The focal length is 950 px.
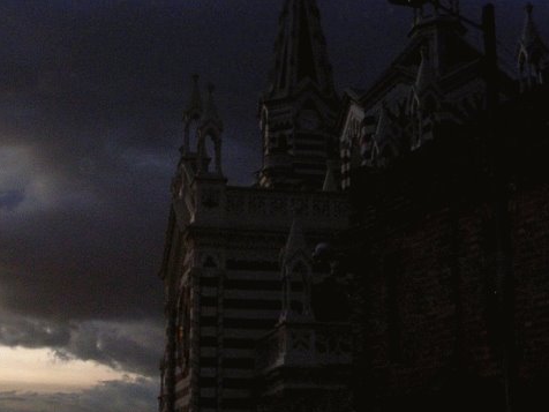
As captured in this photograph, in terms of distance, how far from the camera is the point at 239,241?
110ft

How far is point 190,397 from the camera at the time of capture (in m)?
32.3

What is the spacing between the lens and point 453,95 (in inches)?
1702

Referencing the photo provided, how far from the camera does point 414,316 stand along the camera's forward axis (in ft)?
61.5

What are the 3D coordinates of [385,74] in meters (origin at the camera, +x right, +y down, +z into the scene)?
(5.46, -6.47, 47.31)

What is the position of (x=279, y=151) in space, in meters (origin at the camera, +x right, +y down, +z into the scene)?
(0.23, -2.49, 43.77)

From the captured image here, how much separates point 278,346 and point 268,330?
330cm

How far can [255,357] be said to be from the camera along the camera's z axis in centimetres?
3278

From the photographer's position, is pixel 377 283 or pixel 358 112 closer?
pixel 377 283

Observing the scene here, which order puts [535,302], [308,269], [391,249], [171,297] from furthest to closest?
[171,297] → [308,269] → [391,249] → [535,302]

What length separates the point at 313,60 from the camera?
45.0 m

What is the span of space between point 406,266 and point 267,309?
48.0 ft

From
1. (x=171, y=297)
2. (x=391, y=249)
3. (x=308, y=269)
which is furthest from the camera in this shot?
(x=171, y=297)

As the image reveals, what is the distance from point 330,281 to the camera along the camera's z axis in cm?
3164

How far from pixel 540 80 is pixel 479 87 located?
6.07 m

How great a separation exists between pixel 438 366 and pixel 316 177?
26492 mm

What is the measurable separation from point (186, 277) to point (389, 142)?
10.5 m

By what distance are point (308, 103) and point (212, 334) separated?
587 inches

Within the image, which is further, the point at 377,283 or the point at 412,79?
the point at 412,79

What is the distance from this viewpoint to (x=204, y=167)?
34.5 metres

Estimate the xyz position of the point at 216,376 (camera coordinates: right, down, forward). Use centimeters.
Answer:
(-200, 585, 3251)

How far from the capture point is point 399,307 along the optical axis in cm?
1933
